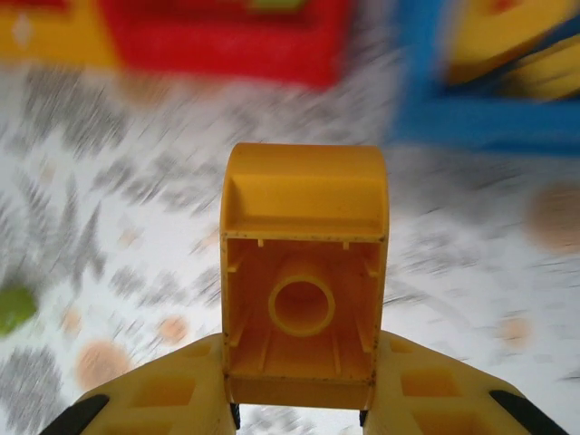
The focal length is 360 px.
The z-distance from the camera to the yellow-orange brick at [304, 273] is 6.9 centimeters.
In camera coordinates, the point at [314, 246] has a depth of 7.4 centimeters.
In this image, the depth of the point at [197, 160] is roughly 22.1 centimeters.
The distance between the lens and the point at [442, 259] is 19.9 centimeters.
